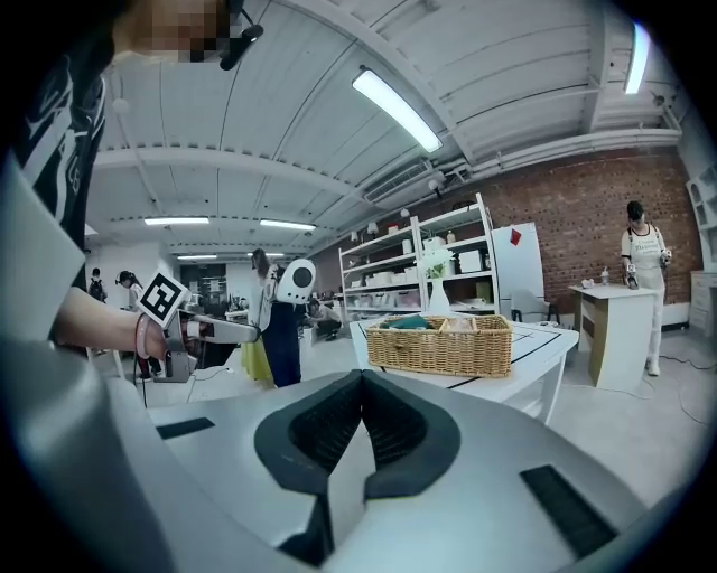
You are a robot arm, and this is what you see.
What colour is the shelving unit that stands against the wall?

The shelving unit is white.

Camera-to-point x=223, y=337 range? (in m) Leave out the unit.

0.20

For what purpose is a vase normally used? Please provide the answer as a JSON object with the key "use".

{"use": "holding and displaying flowers"}

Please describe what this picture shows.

The picture shows a fisheye view from a gripper in a bright workshop, with a wicker container on a white table, shelves along a brick wall, and several people working in the room.

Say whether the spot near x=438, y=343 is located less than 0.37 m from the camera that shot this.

yes

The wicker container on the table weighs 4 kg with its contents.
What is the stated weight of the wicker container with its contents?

4 kg.

